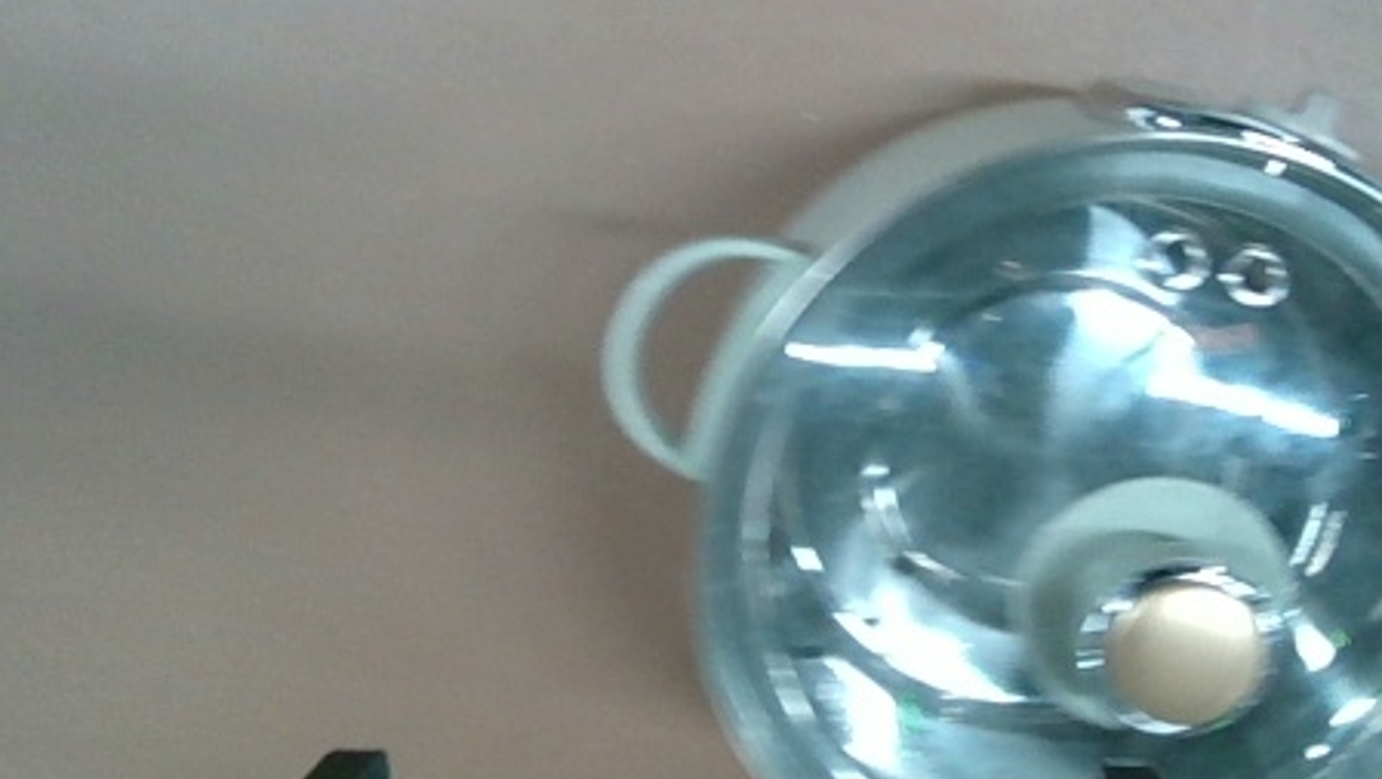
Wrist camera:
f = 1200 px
1. How far away from the viewer does the lid knob sit in cm?
27.8
2. What's the lid knob's width in cm?
3.9
